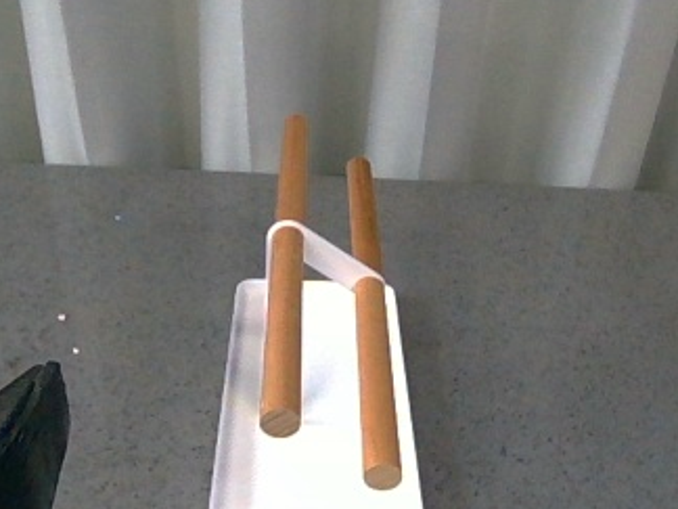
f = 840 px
how much farther point (x=47, y=107) is than point (x=551, y=340): 0.136 m
Distance (point (x=559, y=51), point (x=616, y=271)): 0.191 m
point (x=616, y=271) z-depth: 0.629 m
point (x=559, y=51) depth value: 0.688 m
point (x=252, y=313) depth: 0.553 m
dist point (x=551, y=340) to point (x=513, y=168): 0.244 m
point (x=185, y=350) camera range: 0.524 m
d(point (x=185, y=350), point (x=47, y=107)): 0.290 m
